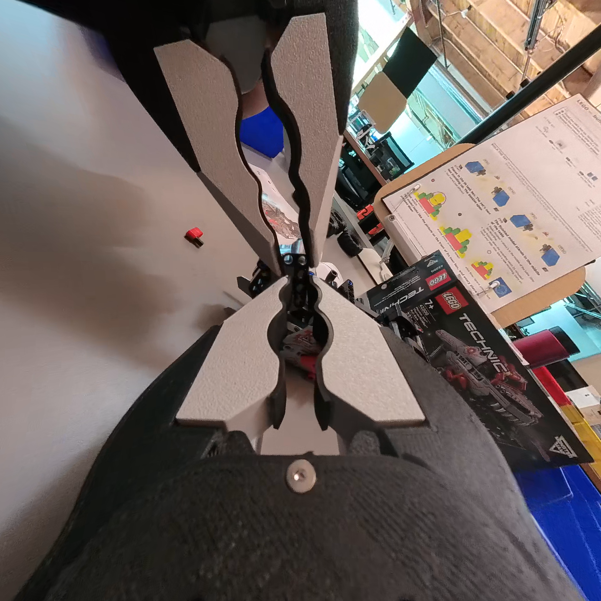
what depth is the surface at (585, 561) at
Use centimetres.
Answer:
Around 39.7 cm.
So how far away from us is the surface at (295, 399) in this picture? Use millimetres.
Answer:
Around 215 mm.
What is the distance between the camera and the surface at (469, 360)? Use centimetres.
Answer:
Around 34.9 cm.
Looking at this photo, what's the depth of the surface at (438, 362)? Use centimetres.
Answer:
Around 37.0 cm.
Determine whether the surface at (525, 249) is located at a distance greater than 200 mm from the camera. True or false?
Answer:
True.
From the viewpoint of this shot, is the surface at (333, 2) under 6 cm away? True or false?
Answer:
False.
